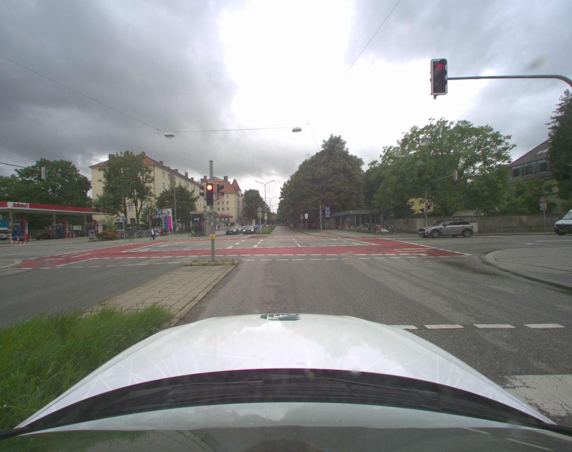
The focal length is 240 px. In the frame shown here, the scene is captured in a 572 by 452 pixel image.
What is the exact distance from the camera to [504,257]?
968 cm

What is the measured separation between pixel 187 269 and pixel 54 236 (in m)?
49.3

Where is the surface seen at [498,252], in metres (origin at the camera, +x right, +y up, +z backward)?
(9.38, -1.17, -11.04)

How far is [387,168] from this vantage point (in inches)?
1123

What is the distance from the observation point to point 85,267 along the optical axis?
9.94 meters

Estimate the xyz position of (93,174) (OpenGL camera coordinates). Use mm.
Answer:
(-46318, 12327, -55845)

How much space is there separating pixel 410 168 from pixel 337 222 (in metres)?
22.6

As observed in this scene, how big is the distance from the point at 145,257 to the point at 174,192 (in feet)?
119

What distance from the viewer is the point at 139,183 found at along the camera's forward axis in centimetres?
4009

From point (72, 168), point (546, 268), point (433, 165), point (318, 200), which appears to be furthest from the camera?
point (72, 168)

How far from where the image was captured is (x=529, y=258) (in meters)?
9.27

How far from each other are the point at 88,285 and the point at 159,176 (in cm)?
5926

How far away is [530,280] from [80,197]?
260ft

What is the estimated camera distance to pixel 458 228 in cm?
2138

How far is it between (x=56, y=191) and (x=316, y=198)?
61988mm

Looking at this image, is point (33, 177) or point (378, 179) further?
point (33, 177)

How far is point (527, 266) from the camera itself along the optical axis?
25.5ft

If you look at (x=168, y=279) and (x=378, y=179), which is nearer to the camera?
(x=168, y=279)

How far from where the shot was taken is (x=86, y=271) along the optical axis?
884 cm

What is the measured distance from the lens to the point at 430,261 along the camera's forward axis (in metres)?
9.32

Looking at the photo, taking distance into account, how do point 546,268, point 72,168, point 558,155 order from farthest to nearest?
point 72,168
point 558,155
point 546,268

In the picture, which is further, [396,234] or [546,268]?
[396,234]

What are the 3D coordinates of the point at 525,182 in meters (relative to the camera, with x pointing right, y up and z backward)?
(36.42, 6.52, -38.11)
